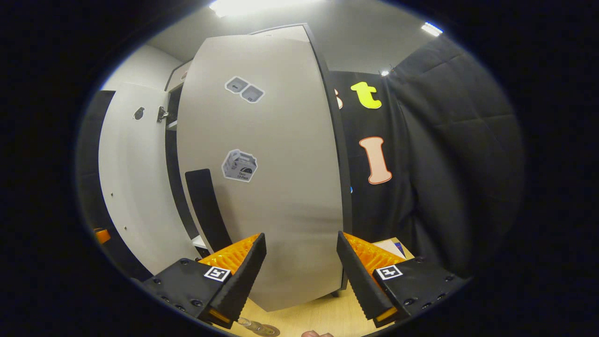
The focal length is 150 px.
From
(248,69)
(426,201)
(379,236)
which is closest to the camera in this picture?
(248,69)

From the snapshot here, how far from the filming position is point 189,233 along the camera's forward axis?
1.321ft

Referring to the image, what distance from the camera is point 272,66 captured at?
23.2 centimetres

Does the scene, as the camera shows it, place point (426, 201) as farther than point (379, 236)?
No

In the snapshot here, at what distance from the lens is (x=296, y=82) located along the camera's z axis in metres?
0.24

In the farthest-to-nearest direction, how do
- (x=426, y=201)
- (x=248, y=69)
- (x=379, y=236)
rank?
(x=379, y=236) → (x=426, y=201) → (x=248, y=69)

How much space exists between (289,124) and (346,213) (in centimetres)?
22.0

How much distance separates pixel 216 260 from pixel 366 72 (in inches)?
56.26

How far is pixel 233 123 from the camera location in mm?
245

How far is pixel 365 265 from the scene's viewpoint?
79 millimetres

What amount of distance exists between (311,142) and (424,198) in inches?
33.19

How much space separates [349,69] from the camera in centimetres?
89.0

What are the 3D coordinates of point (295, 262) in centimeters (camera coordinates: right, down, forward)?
(-1.2, 23.9, 28.8)

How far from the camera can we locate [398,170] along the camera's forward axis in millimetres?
813

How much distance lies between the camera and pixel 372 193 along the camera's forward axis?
79.7cm

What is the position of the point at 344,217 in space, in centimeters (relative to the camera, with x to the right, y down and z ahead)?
(8.8, 10.3, 27.5)

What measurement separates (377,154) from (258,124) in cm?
78.3

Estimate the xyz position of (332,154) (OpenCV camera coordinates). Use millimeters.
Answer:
(57, -35, 258)

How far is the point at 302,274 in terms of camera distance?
0.966ft

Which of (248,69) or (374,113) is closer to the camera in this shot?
(248,69)

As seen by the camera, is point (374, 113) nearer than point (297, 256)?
No

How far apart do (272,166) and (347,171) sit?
0.449 ft

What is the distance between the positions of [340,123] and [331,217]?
20.4cm
